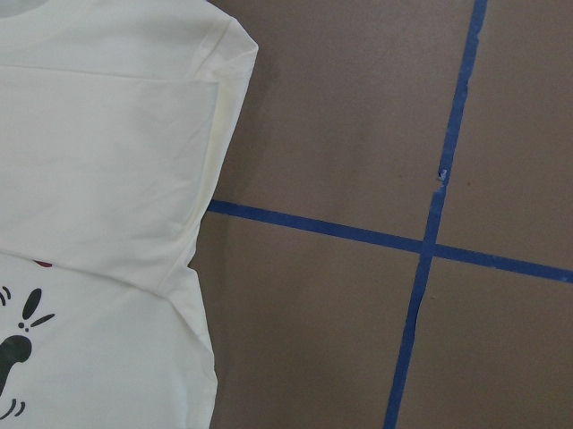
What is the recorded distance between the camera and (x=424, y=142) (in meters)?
0.33

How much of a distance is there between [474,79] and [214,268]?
25.4cm

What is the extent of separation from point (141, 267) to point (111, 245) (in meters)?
0.03

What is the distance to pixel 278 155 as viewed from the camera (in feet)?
1.07

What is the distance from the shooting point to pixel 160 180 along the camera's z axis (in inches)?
12.72

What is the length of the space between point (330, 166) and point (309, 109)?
4.8 centimetres

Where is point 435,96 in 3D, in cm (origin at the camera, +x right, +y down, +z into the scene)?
(11.7, -9.2, 32.6)

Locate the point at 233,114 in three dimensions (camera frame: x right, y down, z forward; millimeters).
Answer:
(-42, -77, 323)

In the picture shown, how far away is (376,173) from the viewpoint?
328 mm

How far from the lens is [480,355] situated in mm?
332

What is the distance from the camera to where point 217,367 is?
33.1 cm

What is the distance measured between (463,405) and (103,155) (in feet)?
1.14

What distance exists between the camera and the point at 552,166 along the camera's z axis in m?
0.33

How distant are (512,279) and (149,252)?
11.35 inches

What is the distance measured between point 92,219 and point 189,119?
109 mm

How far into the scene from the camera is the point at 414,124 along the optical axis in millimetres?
327

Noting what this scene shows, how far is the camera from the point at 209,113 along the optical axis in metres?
0.33

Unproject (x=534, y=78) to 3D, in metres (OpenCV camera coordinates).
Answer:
(0.194, -0.107, 0.326)
